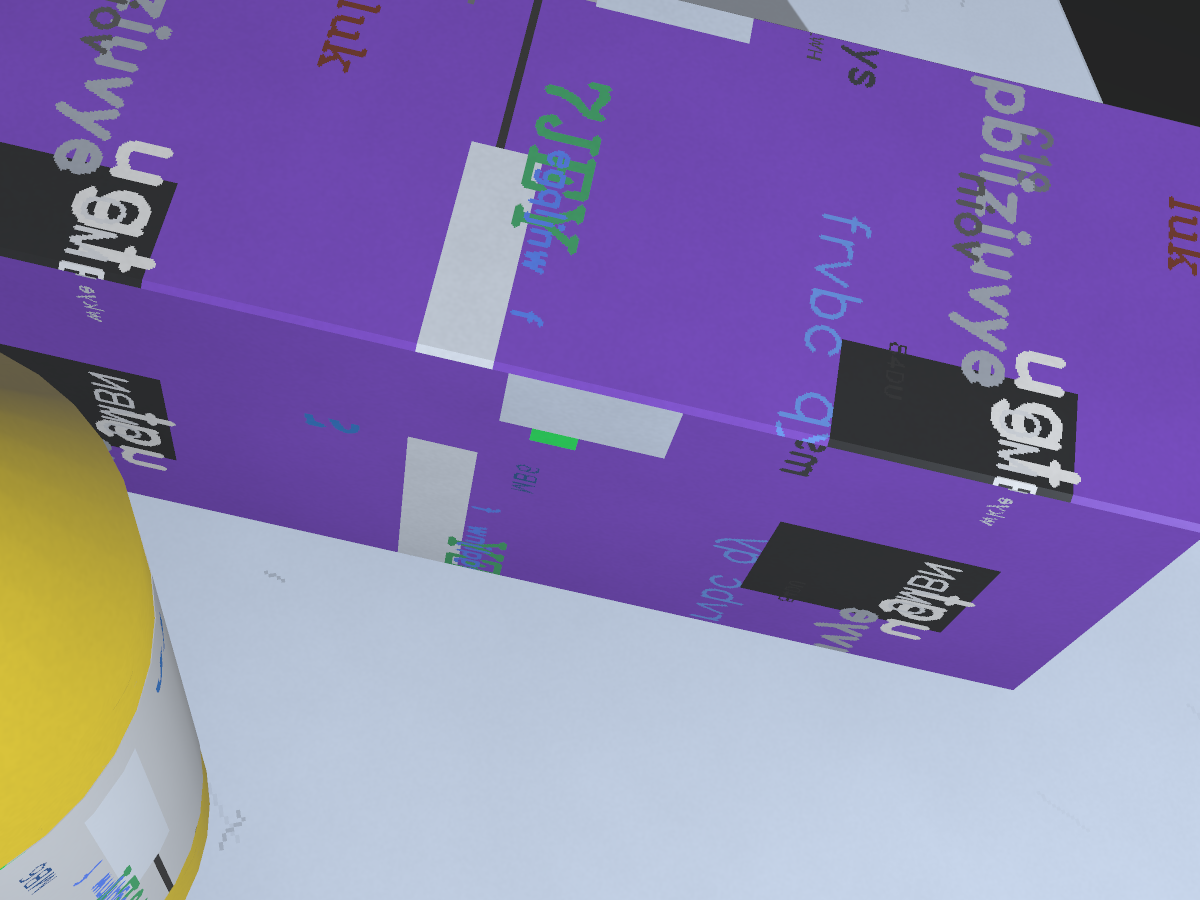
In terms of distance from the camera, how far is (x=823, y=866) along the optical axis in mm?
252

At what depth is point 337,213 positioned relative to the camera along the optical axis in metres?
0.210

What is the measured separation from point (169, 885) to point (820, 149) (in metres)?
0.136

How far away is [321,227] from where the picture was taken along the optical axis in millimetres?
208

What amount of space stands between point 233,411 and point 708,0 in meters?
0.149

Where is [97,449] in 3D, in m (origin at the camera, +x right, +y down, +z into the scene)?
(-0.050, 0.000, 0.160)

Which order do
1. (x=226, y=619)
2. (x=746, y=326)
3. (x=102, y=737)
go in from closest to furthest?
(x=102, y=737) < (x=746, y=326) < (x=226, y=619)

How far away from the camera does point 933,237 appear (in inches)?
8.74

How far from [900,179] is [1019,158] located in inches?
0.75

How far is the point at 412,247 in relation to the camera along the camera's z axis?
20.9 centimetres

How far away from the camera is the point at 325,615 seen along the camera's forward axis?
258 mm

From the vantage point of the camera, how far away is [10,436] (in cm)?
14.6

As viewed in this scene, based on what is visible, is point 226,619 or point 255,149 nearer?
point 255,149

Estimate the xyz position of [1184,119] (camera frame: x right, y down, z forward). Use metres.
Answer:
(0.579, -0.328, 1.595)

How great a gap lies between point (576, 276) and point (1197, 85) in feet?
5.147

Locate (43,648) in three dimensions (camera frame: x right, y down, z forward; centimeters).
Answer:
(-5.0, 1.8, 14.4)

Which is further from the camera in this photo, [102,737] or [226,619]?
[226,619]

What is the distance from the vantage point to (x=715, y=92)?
228mm

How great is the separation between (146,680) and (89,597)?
0.066 ft

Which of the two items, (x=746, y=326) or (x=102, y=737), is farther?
(x=746, y=326)

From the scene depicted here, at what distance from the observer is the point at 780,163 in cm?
22.4

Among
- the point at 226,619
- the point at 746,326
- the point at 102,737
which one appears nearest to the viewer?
the point at 102,737

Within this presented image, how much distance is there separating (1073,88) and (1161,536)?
14.8 cm
